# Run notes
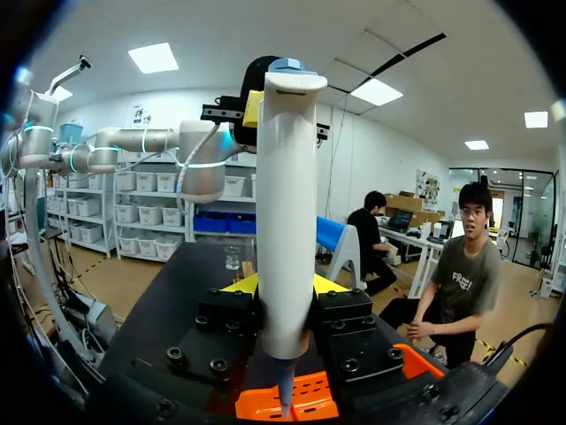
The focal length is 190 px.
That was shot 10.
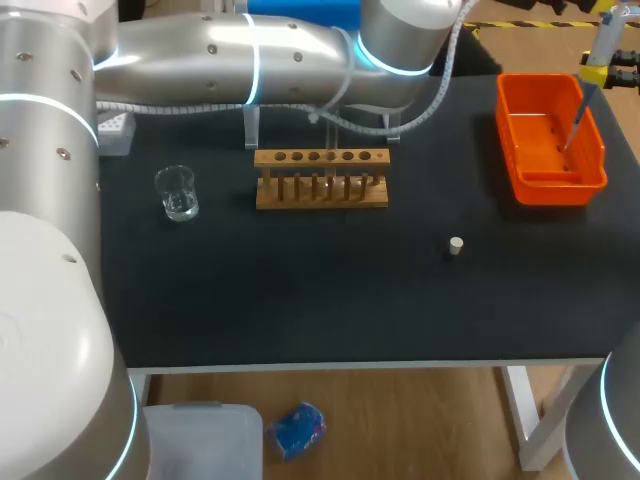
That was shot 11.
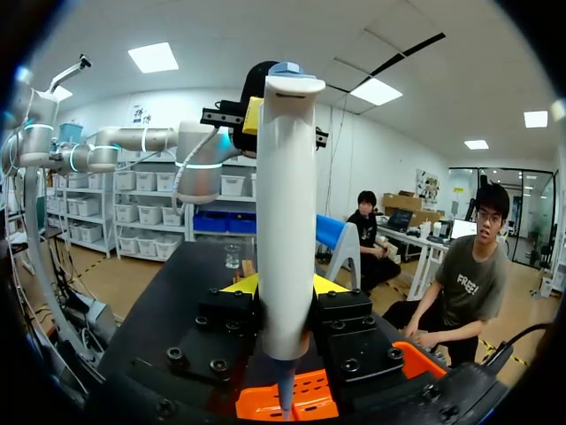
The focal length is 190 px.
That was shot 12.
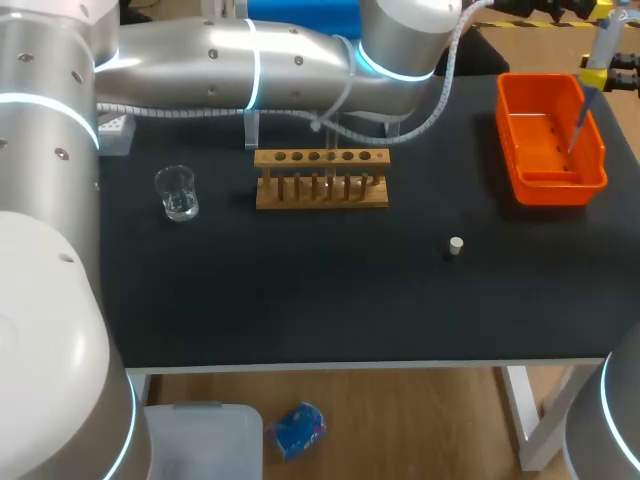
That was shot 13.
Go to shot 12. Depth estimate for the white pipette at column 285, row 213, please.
about 7 cm
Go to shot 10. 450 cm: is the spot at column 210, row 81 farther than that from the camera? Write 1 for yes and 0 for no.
0
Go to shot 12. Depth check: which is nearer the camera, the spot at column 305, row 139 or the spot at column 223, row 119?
the spot at column 305, row 139
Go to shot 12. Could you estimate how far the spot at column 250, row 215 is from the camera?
about 260 cm
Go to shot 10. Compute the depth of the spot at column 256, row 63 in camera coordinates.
about 16 cm
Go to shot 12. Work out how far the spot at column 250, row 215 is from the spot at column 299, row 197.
about 258 cm
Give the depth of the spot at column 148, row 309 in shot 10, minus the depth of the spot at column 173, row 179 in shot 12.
-160 cm
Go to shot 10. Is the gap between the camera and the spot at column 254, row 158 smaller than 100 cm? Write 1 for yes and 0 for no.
0
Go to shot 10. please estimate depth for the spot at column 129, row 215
about 176 cm
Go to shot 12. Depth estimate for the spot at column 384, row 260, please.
about 175 cm
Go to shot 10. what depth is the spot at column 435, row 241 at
about 136 cm
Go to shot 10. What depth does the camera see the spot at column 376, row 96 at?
about 217 cm
